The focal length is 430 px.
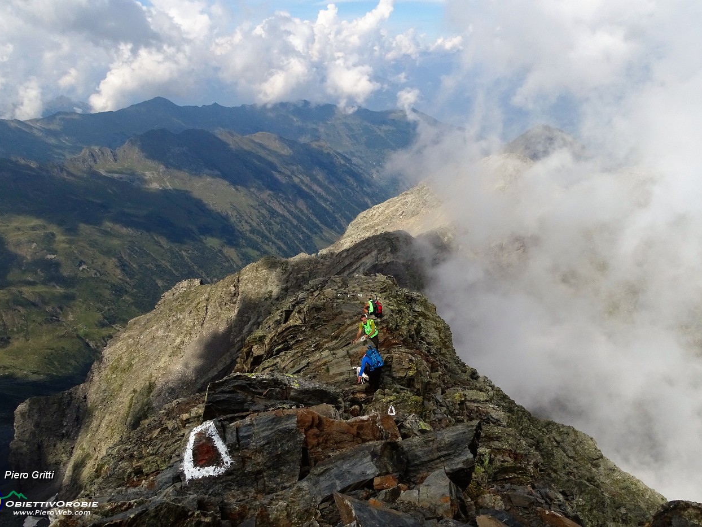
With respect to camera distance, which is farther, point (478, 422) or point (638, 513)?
point (638, 513)

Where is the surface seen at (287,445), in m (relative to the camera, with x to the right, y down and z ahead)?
(-3.50, 10.19, 23.99)

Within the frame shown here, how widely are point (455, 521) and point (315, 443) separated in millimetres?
8598

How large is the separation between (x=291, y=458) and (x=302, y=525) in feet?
14.3

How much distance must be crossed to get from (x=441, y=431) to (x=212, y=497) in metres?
13.0

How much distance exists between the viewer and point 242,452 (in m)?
23.9

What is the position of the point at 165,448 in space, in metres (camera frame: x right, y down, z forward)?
(-14.04, 14.21, 33.01)

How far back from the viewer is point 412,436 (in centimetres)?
2696

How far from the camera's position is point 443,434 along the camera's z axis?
83.1 feet

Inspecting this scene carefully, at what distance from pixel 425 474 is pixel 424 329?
36.1 m

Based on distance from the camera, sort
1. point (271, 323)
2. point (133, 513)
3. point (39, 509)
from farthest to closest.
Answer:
1. point (271, 323)
2. point (39, 509)
3. point (133, 513)

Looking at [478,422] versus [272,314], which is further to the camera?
[272,314]

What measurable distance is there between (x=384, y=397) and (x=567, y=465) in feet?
87.0

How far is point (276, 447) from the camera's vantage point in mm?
23949

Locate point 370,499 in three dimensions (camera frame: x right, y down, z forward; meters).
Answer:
(0.92, 11.17, 20.32)

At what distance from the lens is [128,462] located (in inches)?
1387

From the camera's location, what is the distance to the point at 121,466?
35.2m

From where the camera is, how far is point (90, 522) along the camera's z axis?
65.3 feet

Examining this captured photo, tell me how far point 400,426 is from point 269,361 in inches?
1116

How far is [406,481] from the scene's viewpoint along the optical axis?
74.1 ft

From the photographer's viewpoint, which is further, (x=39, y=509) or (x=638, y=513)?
(x=638, y=513)

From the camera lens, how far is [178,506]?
66.0 feet

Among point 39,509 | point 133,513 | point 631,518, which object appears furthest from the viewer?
point 631,518
